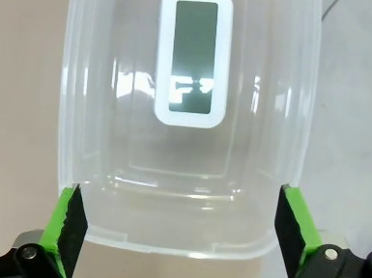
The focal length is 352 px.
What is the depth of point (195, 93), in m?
0.336
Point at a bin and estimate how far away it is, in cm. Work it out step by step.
Pixel: (291, 48)
Endpoints: (63, 56), (315, 84)
Size in the image = √((315 - 63)² + (84 - 56)²) = 254 px
Physical size ≈ 21.6 cm
Depth = focal length · physical size / size in the image = 352 · 21.6 / 254 = 29.9 cm
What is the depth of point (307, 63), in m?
0.284
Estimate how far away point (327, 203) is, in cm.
128.3
